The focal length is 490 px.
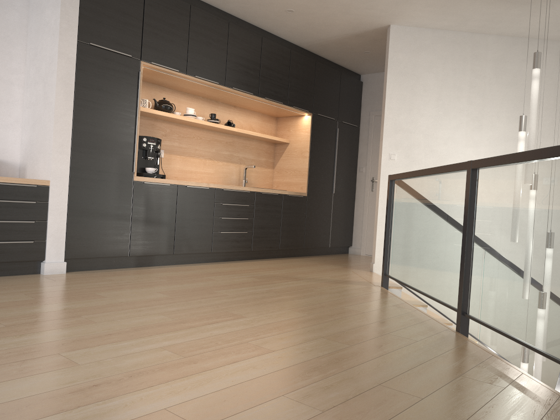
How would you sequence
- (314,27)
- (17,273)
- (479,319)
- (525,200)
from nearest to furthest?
(525,200), (479,319), (17,273), (314,27)

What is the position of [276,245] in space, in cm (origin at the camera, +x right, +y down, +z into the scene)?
(-4, 44, 605)

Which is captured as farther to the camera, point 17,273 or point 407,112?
point 407,112

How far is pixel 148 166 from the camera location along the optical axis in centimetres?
475

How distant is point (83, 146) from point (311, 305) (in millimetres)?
2314

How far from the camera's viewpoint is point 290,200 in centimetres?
621

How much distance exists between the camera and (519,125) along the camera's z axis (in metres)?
4.30

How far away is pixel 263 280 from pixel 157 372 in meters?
2.46

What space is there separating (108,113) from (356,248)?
14.1 ft

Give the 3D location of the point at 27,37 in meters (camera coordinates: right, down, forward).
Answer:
(-2.18, -1.49, 4.25)

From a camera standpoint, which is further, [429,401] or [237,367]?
[237,367]

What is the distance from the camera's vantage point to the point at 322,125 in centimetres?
665

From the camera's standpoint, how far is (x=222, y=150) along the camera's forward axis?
607 centimetres

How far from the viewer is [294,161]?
6594 mm

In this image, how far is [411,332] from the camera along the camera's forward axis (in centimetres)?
279

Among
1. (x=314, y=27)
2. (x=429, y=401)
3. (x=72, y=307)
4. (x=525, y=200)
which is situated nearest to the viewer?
(x=429, y=401)

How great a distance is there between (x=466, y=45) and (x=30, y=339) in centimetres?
510

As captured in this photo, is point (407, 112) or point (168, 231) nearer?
point (168, 231)

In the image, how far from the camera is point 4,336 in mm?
2229

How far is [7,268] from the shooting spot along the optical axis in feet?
12.2

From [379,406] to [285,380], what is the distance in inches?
14.8

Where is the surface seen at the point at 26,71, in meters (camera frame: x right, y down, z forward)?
(-2.19, -1.20, 4.24)

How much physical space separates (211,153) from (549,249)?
4402 mm
